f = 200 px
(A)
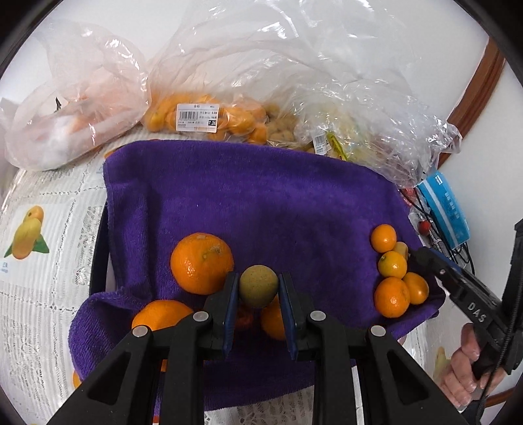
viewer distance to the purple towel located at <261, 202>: 19.5 centimeters.
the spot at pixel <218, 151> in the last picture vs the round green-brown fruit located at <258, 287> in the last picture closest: The round green-brown fruit located at <258, 287> in the last picture.
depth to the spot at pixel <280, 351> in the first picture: 12.5 centimeters.
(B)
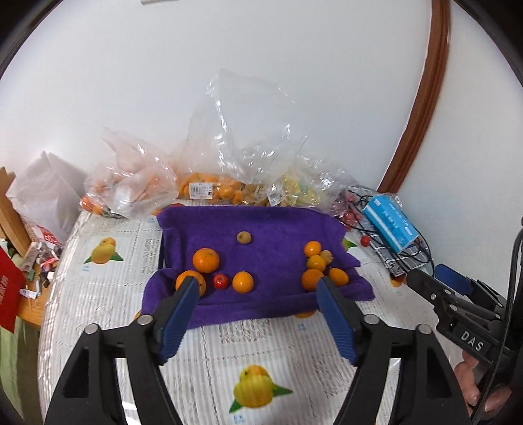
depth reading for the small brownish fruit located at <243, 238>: 36.7 centimeters.
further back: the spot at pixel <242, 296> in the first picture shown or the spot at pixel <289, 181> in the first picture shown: The spot at pixel <289, 181> in the first picture shown.
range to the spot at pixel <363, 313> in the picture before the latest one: 15.7 centimeters.
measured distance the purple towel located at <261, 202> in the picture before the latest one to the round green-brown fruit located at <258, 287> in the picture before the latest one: 10.5 centimeters.
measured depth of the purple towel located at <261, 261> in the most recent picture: 35.0 centimeters.
